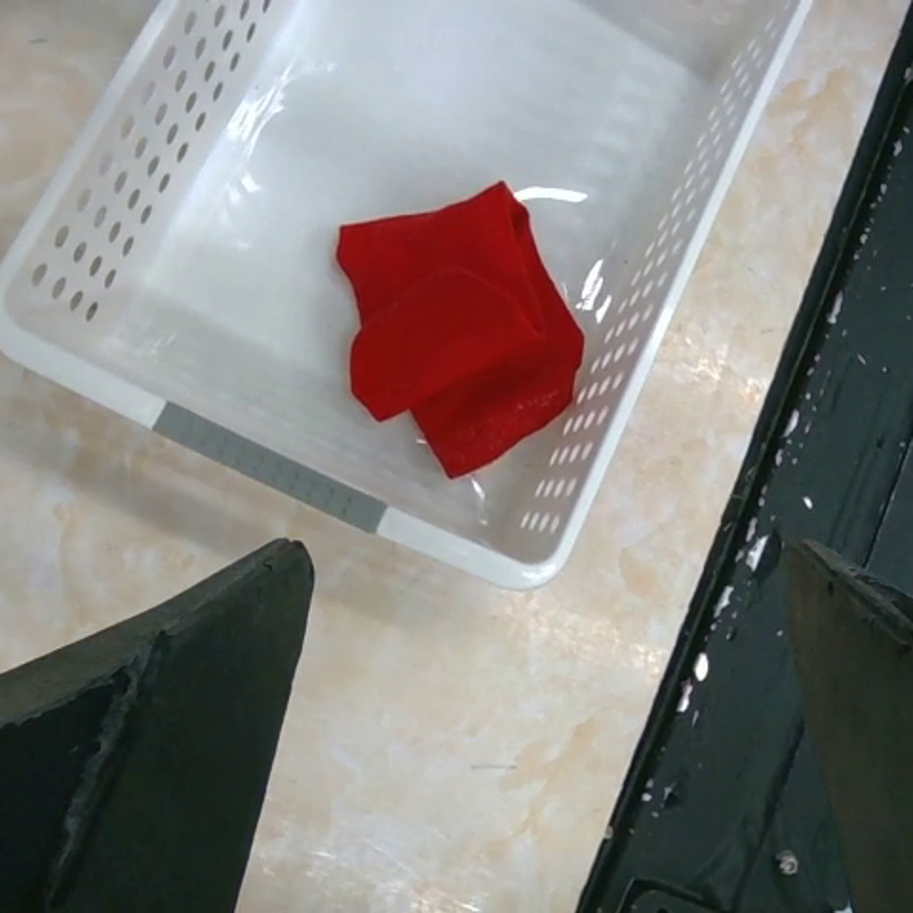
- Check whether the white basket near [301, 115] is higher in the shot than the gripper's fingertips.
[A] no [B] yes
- [B]
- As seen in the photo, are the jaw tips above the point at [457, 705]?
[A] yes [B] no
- [A]
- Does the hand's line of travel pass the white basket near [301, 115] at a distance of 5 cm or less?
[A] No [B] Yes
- [A]
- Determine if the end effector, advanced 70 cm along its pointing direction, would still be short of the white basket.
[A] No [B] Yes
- [A]
